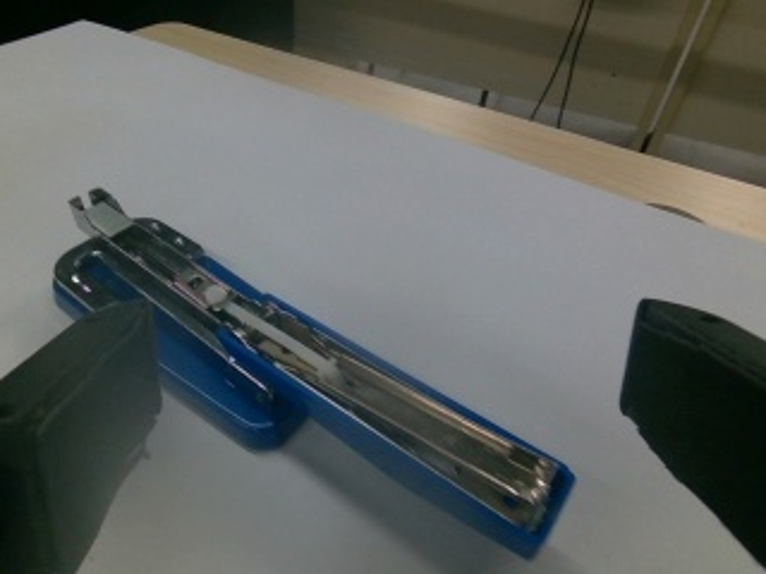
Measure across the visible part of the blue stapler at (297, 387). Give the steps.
Physical size ~ 4.6 cm
Edge pixels: (261, 447), (331, 331)
Size in pixels = sqrt((331 - 261)**2 + (447 - 331)**2) = 135 px
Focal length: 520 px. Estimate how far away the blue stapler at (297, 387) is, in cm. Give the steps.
Distance from the camera = focal length * physical size / size in pixels = 520 * 4.6 / 135 = 17.7 cm
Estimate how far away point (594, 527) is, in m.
0.16
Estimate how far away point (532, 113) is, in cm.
136.7
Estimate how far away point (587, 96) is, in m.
1.29
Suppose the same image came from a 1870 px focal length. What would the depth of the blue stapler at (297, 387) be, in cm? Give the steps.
Distance from the camera = focal length * physical size / size in pixels = 1870 * 4.6 / 135 = 63.7 cm
